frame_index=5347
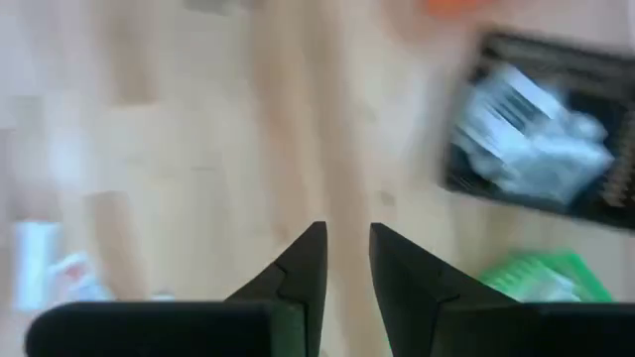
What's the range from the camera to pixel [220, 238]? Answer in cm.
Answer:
29.1
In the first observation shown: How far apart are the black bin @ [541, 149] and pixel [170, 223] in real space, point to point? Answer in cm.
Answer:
31.3
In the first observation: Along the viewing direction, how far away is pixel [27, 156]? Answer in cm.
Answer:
29.9
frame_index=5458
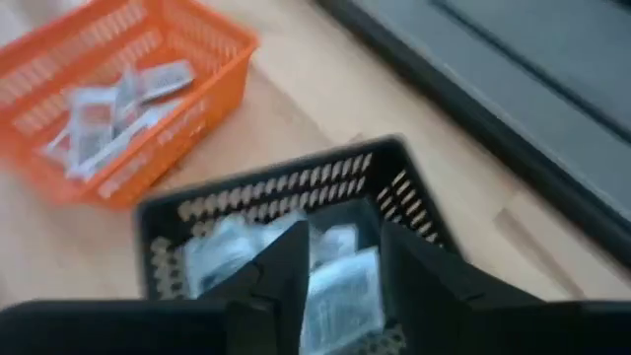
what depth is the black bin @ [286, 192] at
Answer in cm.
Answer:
19.9
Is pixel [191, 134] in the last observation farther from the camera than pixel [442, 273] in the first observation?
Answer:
yes
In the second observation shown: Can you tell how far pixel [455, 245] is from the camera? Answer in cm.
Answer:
17.2
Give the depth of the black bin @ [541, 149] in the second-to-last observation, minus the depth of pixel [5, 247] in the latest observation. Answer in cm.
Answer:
3.8
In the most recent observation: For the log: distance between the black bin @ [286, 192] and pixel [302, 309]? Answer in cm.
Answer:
11.4
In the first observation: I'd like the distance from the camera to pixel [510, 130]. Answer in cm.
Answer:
24.0
